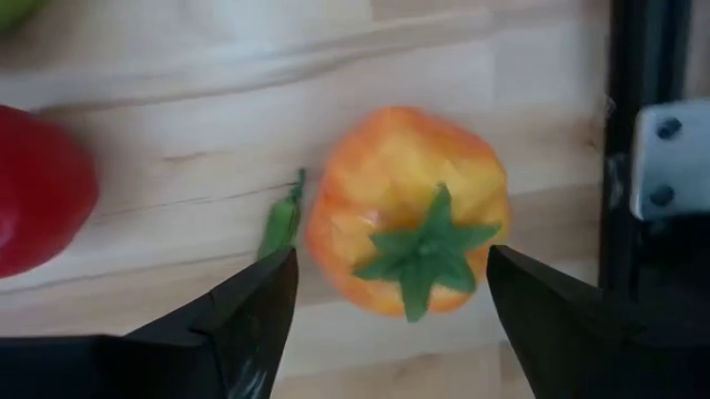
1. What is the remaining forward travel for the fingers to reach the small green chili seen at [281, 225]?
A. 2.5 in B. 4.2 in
A
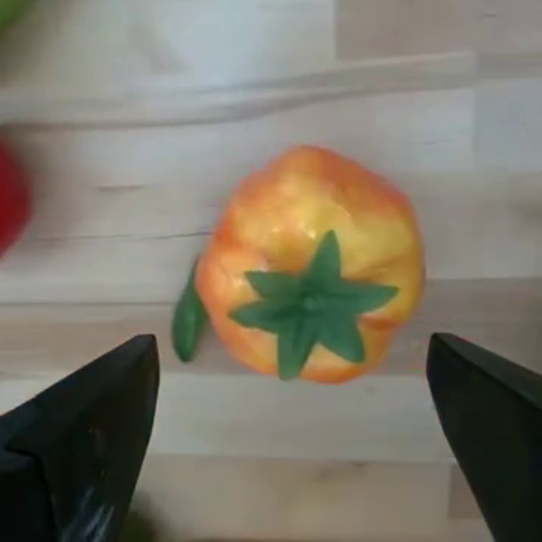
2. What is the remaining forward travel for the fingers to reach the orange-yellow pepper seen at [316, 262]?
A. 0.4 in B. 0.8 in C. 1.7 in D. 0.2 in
C
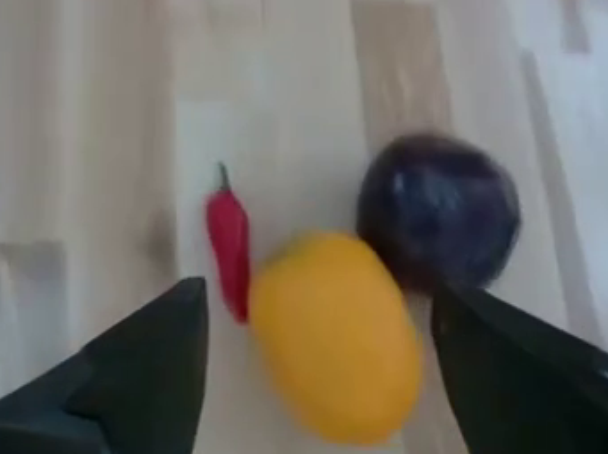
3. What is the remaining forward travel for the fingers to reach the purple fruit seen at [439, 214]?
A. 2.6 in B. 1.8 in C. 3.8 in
C
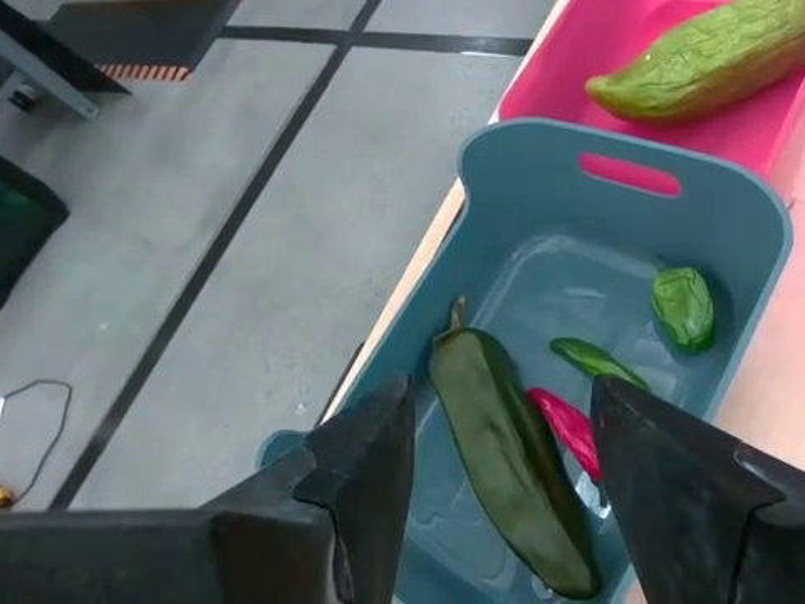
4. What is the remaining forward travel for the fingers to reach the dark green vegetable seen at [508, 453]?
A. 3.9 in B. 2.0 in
A
